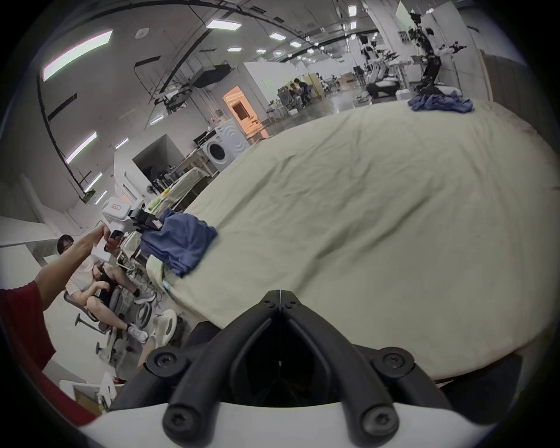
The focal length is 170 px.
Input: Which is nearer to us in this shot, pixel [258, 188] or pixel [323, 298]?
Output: pixel [323, 298]
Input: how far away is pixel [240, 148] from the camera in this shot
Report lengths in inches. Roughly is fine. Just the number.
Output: 109
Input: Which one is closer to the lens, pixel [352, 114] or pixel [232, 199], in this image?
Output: pixel [232, 199]
